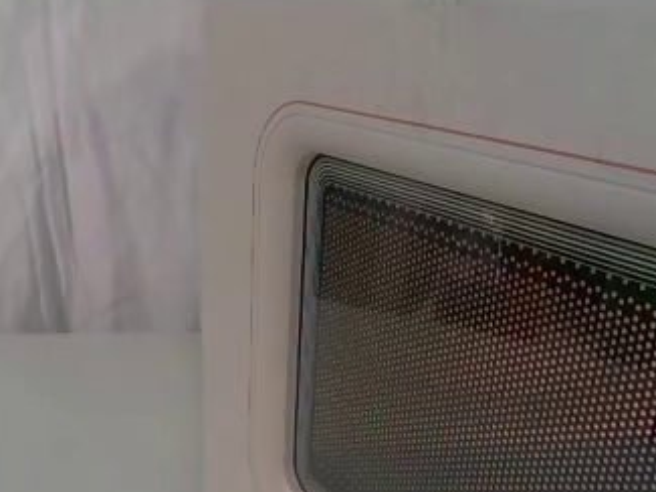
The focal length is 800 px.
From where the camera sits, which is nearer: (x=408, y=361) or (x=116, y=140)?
(x=408, y=361)

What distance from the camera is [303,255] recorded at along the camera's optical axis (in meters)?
0.271

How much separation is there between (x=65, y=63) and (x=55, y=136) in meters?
0.056

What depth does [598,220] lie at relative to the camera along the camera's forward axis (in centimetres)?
17.2

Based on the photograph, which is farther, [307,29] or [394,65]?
[307,29]

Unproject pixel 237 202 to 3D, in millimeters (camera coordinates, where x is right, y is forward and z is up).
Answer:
(-33, 291, 15)

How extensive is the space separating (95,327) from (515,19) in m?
0.564

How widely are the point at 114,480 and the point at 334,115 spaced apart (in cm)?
27.1

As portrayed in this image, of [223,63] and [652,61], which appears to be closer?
[652,61]

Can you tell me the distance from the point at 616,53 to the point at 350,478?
0.165 meters

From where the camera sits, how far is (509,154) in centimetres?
18.6

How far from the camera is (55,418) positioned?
483 millimetres

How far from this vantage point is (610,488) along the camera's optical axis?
185 mm

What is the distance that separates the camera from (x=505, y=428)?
0.688 feet

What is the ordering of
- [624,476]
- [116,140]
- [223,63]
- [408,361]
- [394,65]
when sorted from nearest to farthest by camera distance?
[624,476]
[394,65]
[408,361]
[223,63]
[116,140]

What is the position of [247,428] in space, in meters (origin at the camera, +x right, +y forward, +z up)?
(-0.032, 0.314, -0.073)

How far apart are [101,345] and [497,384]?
1.459ft

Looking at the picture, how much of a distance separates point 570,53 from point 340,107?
0.080 metres

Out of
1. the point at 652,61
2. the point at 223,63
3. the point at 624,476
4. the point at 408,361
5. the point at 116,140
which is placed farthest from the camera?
the point at 116,140

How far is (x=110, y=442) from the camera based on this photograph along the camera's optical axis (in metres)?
0.456

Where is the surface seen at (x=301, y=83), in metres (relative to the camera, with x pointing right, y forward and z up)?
(-0.008, 0.250, 0.049)

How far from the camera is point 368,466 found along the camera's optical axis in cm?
25.9

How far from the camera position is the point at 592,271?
18.0 cm
